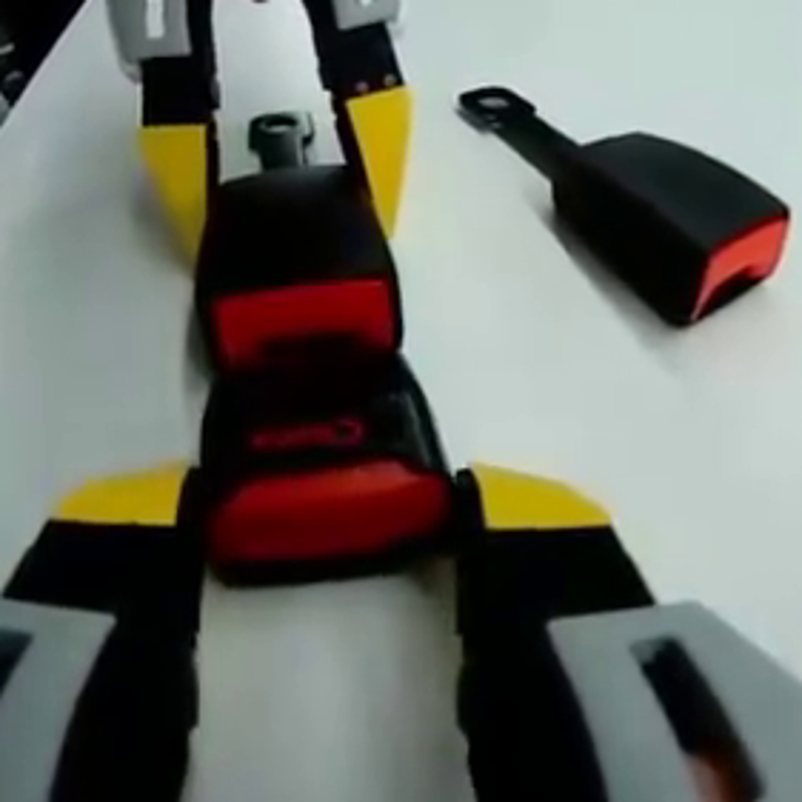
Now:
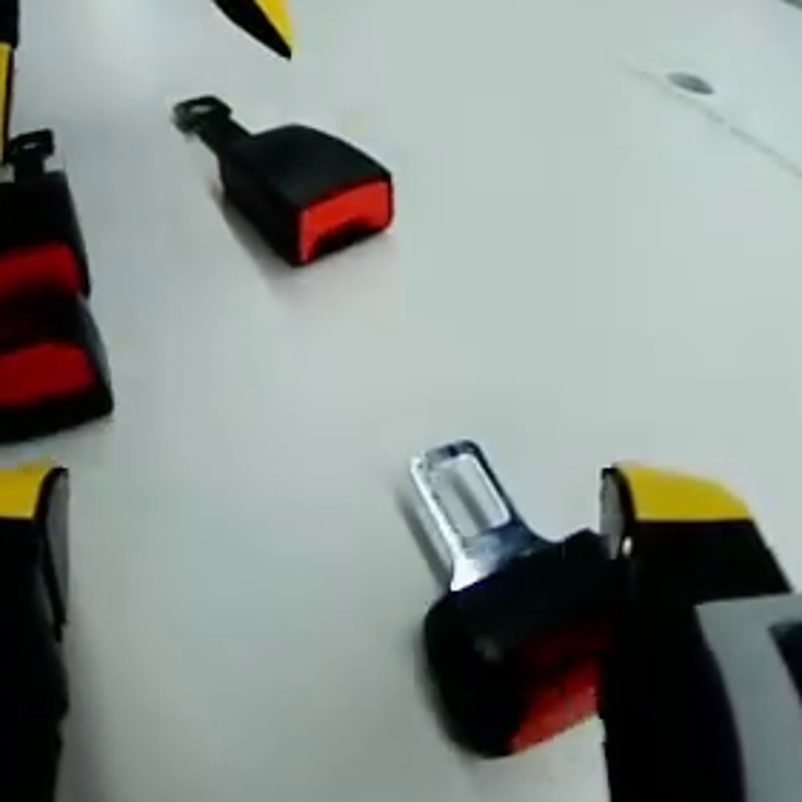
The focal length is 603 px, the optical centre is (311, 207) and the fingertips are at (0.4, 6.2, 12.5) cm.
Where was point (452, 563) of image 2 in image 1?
out of view
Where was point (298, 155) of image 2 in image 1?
[684, 181]
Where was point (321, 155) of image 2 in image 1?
[707, 182]
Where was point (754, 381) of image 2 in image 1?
out of view
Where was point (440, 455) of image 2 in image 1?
out of view
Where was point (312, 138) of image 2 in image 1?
[684, 156]
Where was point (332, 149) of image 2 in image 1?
[716, 174]
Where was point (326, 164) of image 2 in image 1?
[720, 194]
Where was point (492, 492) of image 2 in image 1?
out of view
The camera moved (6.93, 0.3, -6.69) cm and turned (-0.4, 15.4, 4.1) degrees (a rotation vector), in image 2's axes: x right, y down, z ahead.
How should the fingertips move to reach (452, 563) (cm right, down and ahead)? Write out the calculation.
Same point in image 1: out of view, so can't triangulate
Depth by eye ≈ 13.1 cm
Right of the camera ≈ 3.6 cm
Down from the camera ≈ 9.1 cm
From the fingertips = (right, down, depth) - fingertips = (3.6, 9.1, 13.1) - (0.4, 6.2, 12.5) = (3.2, 2.9, 0.6) cm
Is that point where the fingertips would close? no
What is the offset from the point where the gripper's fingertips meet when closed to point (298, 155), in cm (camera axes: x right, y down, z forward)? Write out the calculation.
Same point in image 1: (684, 181)
Lens distortion: too large to triangulate
Depth by eye ≈ 25.0 cm
Right of the camera = (x - centre x) * depth / focal length = (298 - 311) * 25.0 / 603 = -0.5 cm
Down from the camera = (y - centre y) * depth / focal length = (155 - 207) * 25.0 / 603 = -2.2 cm
From the fingertips = (right, down, depth) - fingertips = (-0.5, -2.2, 25.0) - (0.4, 6.2, 12.5) = (-0.9, -8.4, 12.5) cm
Is that point where the fingertips would close? no
